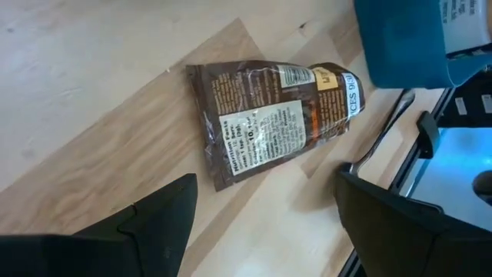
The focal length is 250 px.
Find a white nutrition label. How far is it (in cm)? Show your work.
Pixel: (264, 131)
Edge pixels: (225, 146), (304, 129)
Size in the image = √((304 − 225)² + (146 − 129)²) = 81 px
Physical size ≈ 5.9 cm
Distance = focal length × physical size ÷ size in the image = 250 × 5.9 ÷ 81 = 18.2 cm
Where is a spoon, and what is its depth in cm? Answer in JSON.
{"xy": [407, 96], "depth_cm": 28.6}
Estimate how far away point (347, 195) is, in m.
0.10
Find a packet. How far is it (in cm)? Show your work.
Pixel: (277, 107)
Edge pixels: (202, 128), (363, 92)
Size in the image = √((363 − 202)² + (128 − 92)²) = 165 px
Physical size ≈ 11.8 cm
Distance = focal length × physical size ÷ size in the image = 250 × 11.8 ÷ 165 = 17.9 cm
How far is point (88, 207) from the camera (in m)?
0.13
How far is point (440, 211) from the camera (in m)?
0.23
